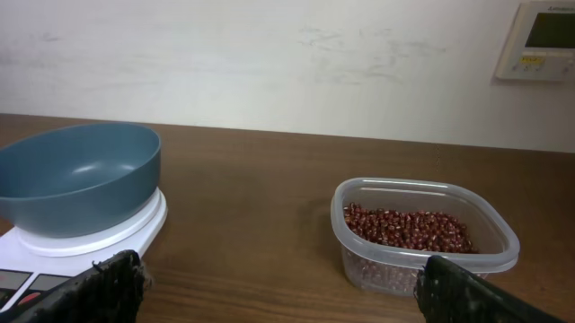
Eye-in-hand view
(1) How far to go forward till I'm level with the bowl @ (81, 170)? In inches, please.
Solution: Roughly 10.3 in
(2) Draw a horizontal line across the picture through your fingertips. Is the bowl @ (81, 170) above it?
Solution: Yes
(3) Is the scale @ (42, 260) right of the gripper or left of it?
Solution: Left
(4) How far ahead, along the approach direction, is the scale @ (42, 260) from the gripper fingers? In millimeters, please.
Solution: Roughly 143 mm
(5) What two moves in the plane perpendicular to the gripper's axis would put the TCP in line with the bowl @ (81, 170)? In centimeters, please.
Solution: Left by 26.5 cm, down by 9.5 cm
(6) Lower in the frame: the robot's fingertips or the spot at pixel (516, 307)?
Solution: The spot at pixel (516, 307)
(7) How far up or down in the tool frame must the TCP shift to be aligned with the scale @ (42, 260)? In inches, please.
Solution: Down by 5.3 in
